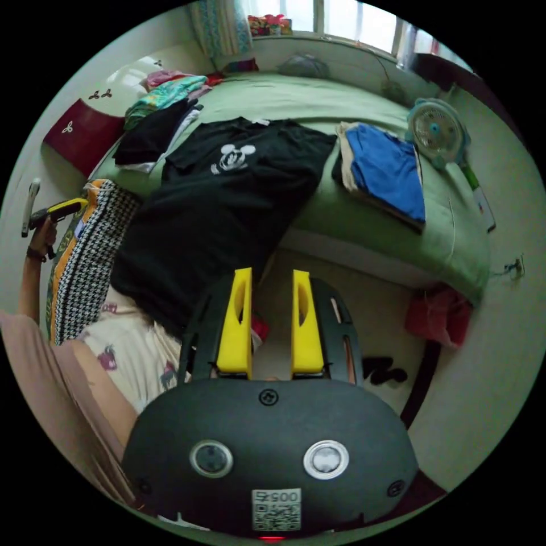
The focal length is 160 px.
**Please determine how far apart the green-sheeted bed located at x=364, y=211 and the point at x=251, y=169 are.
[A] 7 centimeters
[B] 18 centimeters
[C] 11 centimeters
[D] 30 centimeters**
D

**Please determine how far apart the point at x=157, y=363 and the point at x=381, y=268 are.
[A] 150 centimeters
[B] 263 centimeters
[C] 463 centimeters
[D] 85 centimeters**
D

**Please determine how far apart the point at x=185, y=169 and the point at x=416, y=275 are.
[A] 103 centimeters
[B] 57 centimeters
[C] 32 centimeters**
A

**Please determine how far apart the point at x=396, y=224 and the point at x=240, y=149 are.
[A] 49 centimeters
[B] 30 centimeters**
A

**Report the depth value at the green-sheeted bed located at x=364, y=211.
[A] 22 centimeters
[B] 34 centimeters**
B

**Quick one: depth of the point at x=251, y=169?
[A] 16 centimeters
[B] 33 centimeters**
B

